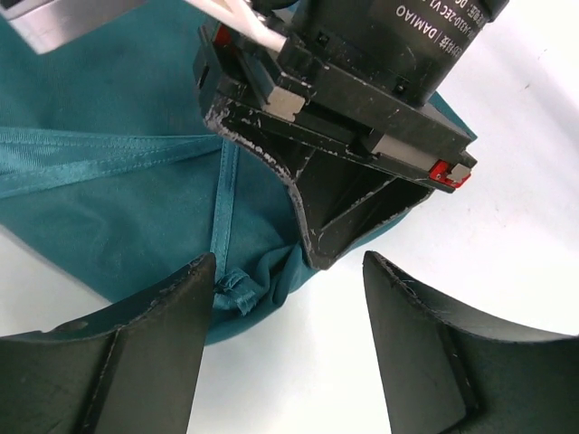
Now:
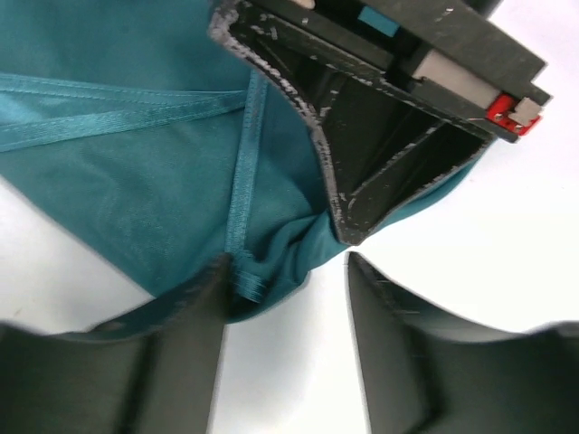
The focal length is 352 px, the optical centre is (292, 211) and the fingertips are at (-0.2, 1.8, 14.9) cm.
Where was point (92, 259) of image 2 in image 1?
[84, 294]
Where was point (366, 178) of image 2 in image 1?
[333, 217]
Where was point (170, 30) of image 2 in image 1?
[152, 82]
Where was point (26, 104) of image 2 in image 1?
[23, 154]
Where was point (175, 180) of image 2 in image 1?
[160, 217]
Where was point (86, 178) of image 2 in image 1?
[80, 219]
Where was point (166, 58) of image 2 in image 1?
[148, 107]
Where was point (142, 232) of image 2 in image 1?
[132, 266]
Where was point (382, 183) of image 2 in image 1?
[346, 220]
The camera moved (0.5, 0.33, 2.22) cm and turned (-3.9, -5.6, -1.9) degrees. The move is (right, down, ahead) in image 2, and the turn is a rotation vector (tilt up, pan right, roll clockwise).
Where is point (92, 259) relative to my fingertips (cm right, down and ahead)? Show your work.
Same point in image 1: (84, 294)
Lens distortion: small
With the camera's turn undone = (84, 294) rotated by (3.9, 5.6, 1.9) degrees = (128, 260)
Shift in x = 128 - 92 = 36 px
Pixels from centre = 128 - 292 = -164 px
Depth = (focal length * move right - pixels from centre * move ahead) / shift = (352 * 0.5 - (-164) * 2.22) / 36 = (176 - (-364.08)) / 36 = 540.08 / 36 = 15.0 cm
Right of the camera = (x - centre x) * depth / focal length = (92 - 292) * 15.0 / 352 = -8.5 cm
Down from the camera = (y - centre y) * depth / focal length = (259 - 211) * 15.0 / 352 = 2.0 cm
From the fingertips = (right, down, depth) - fingertips = (-8.5, 2.0, 15.0) - (-0.2, 1.8, 14.9) = (-8.3, 0.2, 0.1) cm
If I closed now, would that point be between the fingertips? no
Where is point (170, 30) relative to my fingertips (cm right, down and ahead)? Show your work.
Same point in image 1: (152, 82)
Lens distortion: small
With the camera's turn undone = (152, 82) rotated by (3.9, 5.6, 1.9) degrees = (192, 55)
Shift in y = 55 - 30 = 25 px
Pixels from centre = 55 - 211 = -156 px
Depth = (focal length * move down - pixels from centre * move ahead) / shift = (352 * 0.33 - (-156) * 2.22) / 25 = (116.16 - (-346.32)) / 25 = 462.48 / 25 = 18.5 cm
Right of the camera = (x - centre x) * depth / focal length = (170 - 292) * 18.5 / 352 = -6.4 cm
Down from the camera = (y - centre y) * depth / focal length = (30 - 211) * 18.5 / 352 = -9.5 cm
From the fingertips = (right, down, depth) - fingertips = (-6.4, -9.5, 18.5) - (-0.2, 1.8, 14.9) = (-6.2, -11.3, 3.6) cm
If I closed now, would that point be between the fingertips? no
